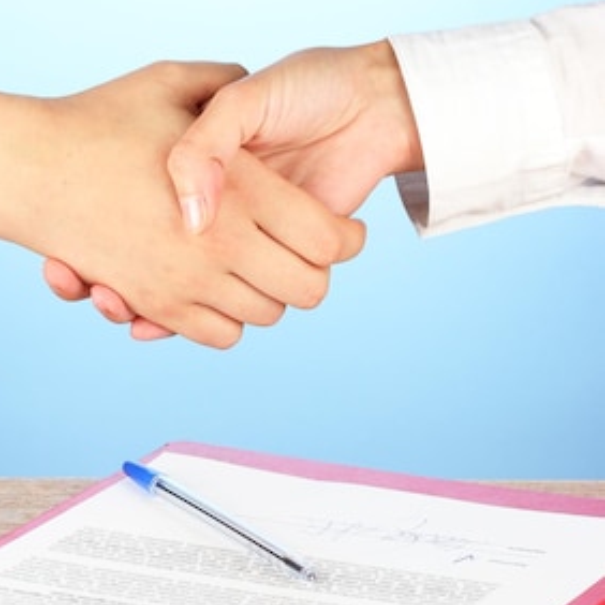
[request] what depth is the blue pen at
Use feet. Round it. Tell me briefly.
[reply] Looks like 4 ft.
